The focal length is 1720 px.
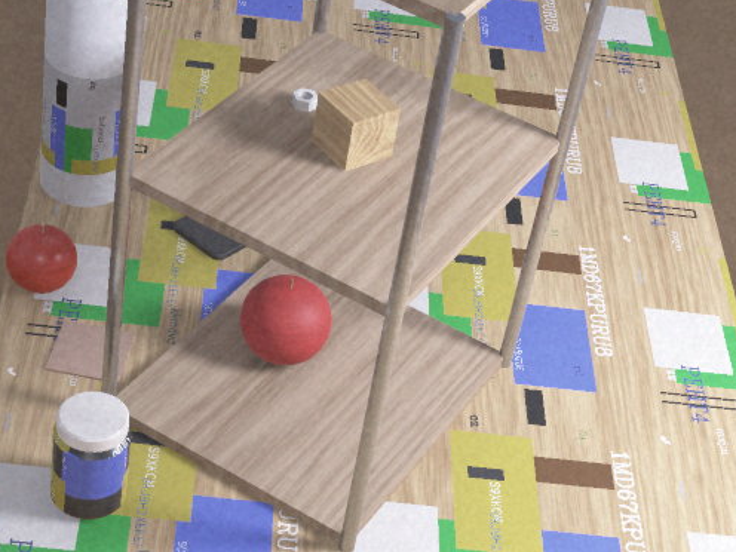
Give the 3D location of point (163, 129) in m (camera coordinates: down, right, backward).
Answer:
(-0.158, -0.220, -1.853)

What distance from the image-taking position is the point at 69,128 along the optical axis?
5.485ft

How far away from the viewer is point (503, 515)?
1.491m

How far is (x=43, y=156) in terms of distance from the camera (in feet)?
5.639

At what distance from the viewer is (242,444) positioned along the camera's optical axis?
1.494m

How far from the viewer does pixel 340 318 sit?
164.0 cm

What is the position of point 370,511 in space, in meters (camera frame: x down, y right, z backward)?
(0.198, 0.002, -1.457)

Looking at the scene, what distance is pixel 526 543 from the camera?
1470mm

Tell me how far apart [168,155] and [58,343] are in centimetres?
28.0

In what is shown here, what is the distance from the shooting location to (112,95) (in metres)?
1.655

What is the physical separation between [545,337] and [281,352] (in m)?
0.288

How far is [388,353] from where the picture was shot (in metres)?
1.290

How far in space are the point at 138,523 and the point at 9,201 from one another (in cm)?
155.6

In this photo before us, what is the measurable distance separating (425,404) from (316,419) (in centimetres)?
10.4

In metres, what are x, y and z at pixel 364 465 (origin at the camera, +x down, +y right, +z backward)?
(0.150, -0.003, -1.366)

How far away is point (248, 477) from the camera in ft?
4.810

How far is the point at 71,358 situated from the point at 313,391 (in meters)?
0.221
